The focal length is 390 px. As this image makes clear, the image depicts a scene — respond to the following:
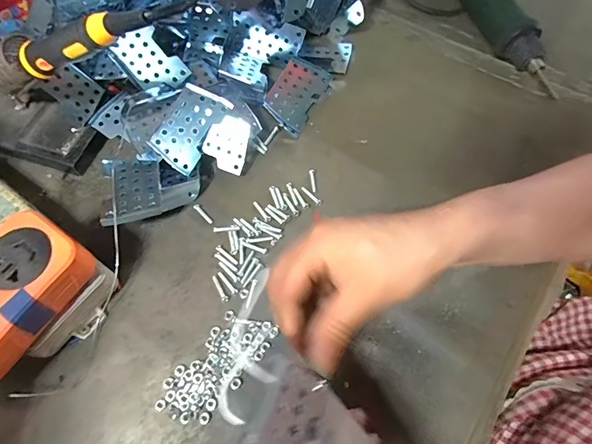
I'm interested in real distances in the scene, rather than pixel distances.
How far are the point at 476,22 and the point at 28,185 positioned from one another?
1.601 feet

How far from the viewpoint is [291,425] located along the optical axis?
188 mm

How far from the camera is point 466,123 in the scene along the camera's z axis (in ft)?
1.24

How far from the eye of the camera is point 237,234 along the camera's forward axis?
1.056 ft

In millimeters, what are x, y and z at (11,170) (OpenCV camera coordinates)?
(-261, -48, 356)

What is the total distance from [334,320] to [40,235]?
19.8 centimetres

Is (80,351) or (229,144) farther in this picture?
(229,144)

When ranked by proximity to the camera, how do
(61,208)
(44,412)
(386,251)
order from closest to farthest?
(386,251) → (44,412) → (61,208)

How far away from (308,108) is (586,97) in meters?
0.28

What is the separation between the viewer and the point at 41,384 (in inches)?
10.75

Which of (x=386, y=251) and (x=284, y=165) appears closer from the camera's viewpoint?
(x=386, y=251)

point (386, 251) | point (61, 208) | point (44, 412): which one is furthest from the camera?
point (61, 208)

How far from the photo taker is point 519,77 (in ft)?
1.31

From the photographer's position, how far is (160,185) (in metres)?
0.32

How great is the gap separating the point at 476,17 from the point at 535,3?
3.60 inches

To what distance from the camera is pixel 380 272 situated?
0.22 meters

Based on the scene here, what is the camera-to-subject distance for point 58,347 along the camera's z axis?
280mm

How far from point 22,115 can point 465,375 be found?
43.8cm

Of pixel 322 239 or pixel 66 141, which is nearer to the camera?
pixel 322 239

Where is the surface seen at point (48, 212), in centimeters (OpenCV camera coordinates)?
(-21.5, -0.8, 33.7)

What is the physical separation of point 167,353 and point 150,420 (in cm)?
4.4

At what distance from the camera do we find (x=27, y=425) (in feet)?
0.88

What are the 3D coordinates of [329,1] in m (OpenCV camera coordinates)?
(0.035, -0.235, 0.414)
